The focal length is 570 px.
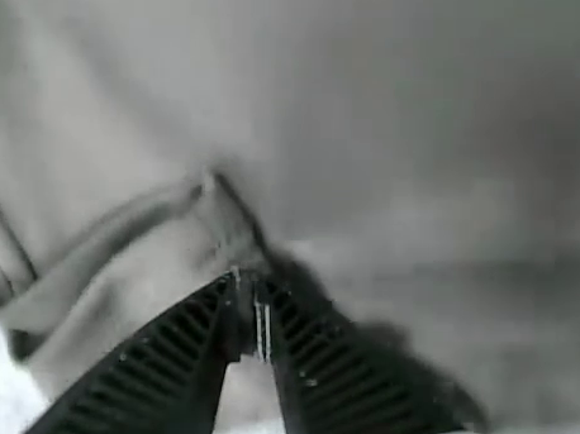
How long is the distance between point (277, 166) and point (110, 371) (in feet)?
0.24

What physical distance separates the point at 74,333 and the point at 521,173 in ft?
0.42

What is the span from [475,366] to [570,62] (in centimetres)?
8.6

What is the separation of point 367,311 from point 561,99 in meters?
0.07

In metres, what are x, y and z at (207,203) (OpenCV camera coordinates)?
(-0.022, -0.004, 0.152)

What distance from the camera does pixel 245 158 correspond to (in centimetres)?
15.1

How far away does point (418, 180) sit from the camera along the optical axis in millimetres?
152

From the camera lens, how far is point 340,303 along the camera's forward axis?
0.17 metres

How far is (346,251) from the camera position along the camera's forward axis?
160 mm

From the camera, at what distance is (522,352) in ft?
0.55

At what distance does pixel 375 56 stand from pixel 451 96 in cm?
2.2

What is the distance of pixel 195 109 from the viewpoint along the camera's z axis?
146 mm

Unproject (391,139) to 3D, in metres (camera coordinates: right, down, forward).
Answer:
(0.026, -0.020, 0.148)

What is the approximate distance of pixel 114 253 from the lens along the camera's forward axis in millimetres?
157

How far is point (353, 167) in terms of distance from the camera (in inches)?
5.95

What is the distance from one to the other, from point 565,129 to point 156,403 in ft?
0.38

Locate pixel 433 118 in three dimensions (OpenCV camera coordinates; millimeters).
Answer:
(36, -25, 146)

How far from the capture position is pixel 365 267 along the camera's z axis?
161 millimetres
